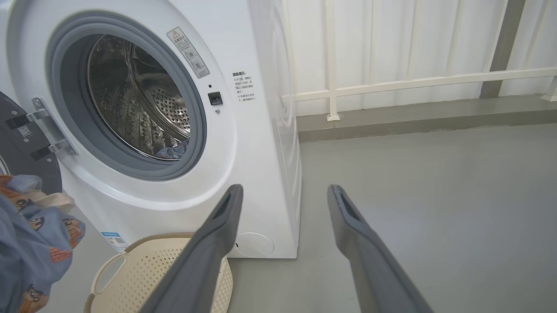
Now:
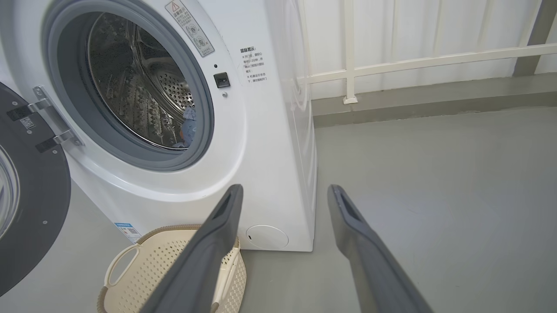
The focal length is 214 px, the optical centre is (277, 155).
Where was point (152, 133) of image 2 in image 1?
[143, 144]
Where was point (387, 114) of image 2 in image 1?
[366, 131]
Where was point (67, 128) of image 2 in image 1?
[62, 138]
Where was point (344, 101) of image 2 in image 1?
[328, 118]
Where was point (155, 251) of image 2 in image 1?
[142, 259]
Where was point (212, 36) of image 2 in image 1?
[207, 61]
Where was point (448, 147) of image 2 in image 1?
[421, 161]
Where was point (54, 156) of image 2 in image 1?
[48, 164]
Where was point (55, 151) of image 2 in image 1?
[49, 159]
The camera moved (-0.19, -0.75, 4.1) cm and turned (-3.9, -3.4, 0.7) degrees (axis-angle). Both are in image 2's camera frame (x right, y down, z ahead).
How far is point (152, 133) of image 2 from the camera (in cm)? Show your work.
Same point in image 1: (143, 144)
Lens distortion: small
Without the rotation = (143, 144) rotated by (3.9, 3.4, -0.7) degrees = (159, 131)
Shift in x = 159 − 152 = 7 px, too small to triangulate
Depth ≈ 60.0 cm
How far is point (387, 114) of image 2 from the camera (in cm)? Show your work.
Same point in image 1: (366, 131)
Lens distortion: small
Without the rotation = (366, 131) rotated by (3.9, 3.4, -0.7) degrees = (382, 114)
Shift in x = 382 − 387 = -5 px, too small to triangulate
Depth ≈ 102.5 cm
